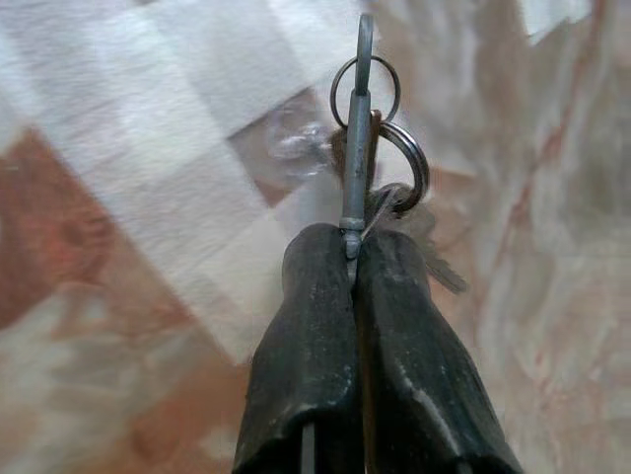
Measured from the camera, point (198, 356) is 10.7 centimeters away.
distance from point (80, 181) to point (198, 356) is roughly 5.3 centimeters
Comparing point (543, 250) with point (255, 279), the nearer to the camera is point (255, 279).
Point (204, 19) appears at a camera distance of 10.1 centimeters.
